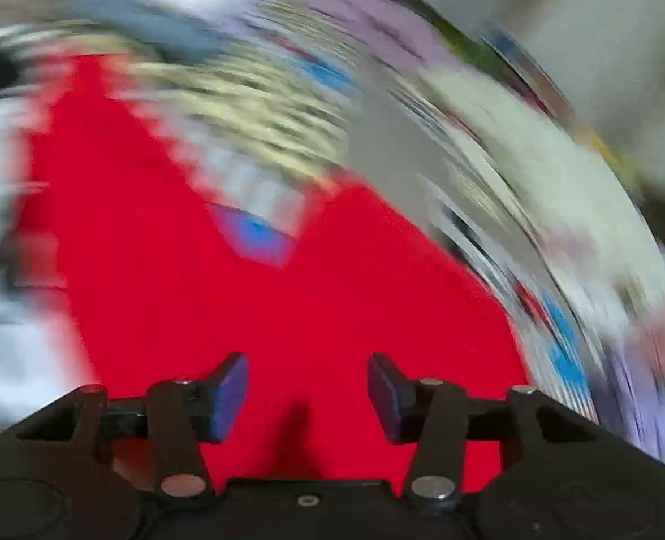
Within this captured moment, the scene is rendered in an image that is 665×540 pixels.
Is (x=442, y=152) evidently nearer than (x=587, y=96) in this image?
Yes

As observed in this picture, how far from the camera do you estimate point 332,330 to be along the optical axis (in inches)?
10.43

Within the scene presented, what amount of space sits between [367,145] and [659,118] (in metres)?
1.791

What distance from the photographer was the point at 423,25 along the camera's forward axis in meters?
1.304

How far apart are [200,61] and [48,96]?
17.6 cm

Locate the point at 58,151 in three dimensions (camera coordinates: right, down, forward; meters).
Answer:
(-0.156, -0.068, 0.198)

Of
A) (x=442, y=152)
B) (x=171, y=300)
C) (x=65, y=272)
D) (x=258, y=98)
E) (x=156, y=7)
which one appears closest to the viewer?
(x=65, y=272)

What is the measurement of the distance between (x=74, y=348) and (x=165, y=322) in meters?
0.048

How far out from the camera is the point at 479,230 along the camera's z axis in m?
0.633

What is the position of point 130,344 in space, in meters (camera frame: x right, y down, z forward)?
(-0.089, 0.033, 0.170)

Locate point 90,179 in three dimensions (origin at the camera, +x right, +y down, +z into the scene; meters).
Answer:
(-0.134, -0.050, 0.203)

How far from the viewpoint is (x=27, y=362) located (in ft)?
0.432

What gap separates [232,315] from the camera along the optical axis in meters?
0.219

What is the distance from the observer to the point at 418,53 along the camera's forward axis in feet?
3.898

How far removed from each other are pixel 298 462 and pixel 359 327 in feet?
0.383

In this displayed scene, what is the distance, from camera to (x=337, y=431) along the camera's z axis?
215mm

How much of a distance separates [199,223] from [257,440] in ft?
0.415

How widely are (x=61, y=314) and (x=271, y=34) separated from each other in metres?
0.629

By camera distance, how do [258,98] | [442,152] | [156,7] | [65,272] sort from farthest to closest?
[442,152], [258,98], [156,7], [65,272]

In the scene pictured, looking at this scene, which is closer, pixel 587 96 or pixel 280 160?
pixel 280 160

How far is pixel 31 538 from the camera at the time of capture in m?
0.037

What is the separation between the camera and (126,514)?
0.048 metres

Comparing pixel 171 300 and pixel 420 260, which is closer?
pixel 171 300
